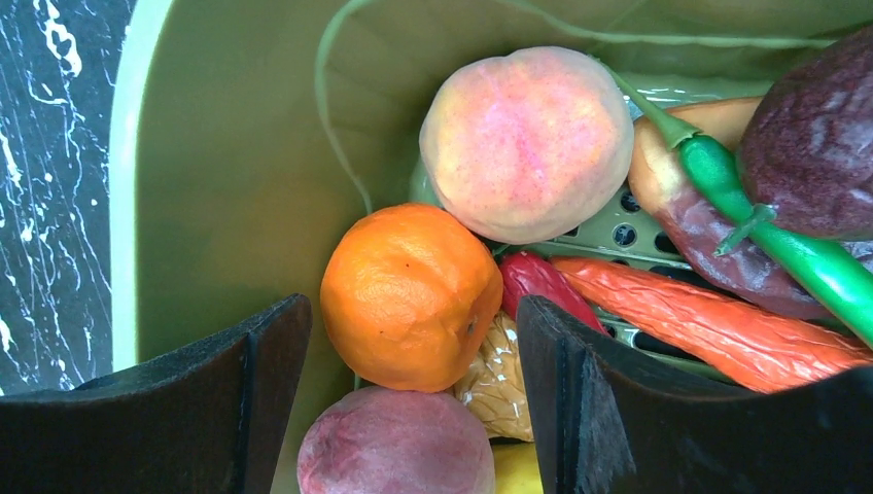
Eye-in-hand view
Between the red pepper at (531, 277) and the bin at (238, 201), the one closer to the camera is the bin.
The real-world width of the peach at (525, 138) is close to 7.2 centimetres.
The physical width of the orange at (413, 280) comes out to 6.6 centimetres.
